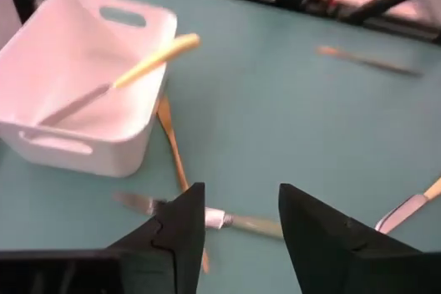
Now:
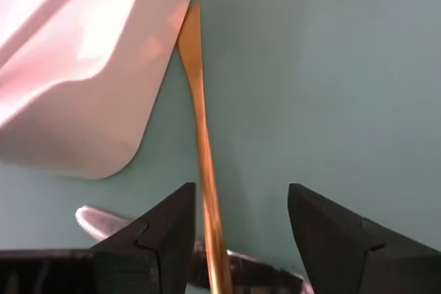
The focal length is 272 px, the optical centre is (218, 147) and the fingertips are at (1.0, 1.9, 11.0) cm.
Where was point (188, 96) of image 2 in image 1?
[165, 138]
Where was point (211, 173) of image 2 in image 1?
[184, 177]
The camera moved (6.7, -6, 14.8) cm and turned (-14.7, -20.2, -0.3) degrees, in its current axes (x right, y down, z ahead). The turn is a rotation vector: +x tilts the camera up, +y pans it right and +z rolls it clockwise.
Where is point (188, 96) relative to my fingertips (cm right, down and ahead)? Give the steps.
In image 1: (165, 138)
Lens distortion: small
With the camera's turn undone = (165, 138) rotated by (14.7, 20.2, 0.3) degrees = (263, 65)
Shift in x = 263 - 188 = 75 px
Pixels from centre = 263 - 218 = 45 px
Depth = (focal length * move right - pixels from centre * move ahead) / shift = (272 * 6.7 - 45 * 14.8) / 75 = (1822.4 - 666) / 75 = 1156.4 / 75 = 15.4 cm
Right of the camera = (x - centre x) * depth / focal length = (188 - 218) * 15.4 / 272 = -1.7 cm
Down from the camera = (y - centre y) * depth / focal length = (96 - 147) * 15.4 / 272 = -2.9 cm
From the fingertips = (right, down, depth) - fingertips = (-1.7, -2.9, 15.4) - (1.0, 1.9, 11.0) = (-2.7, -4.8, 4.4) cm
Between the fingers? no
